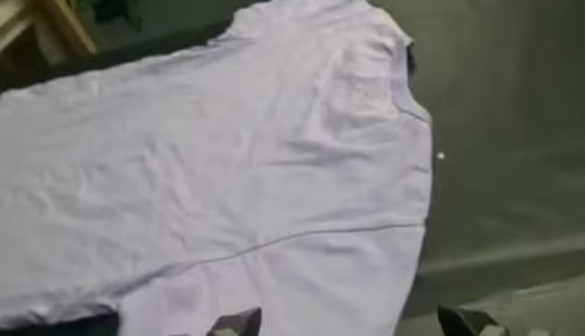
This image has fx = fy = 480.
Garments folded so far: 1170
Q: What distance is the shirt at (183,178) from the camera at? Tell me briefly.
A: The camera is 16.8 in from the shirt at (183,178).
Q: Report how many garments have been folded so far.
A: So far, 1170 garments have been folded.
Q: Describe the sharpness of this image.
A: Soft and somewhat blurry
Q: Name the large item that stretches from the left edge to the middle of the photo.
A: A pale shirt
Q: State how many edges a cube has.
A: A cube has 12 edges.
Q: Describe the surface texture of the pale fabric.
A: The fabric is covered in soft wrinkles and creases.
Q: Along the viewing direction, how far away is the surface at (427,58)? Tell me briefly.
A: Its depth is about 18.8 in.
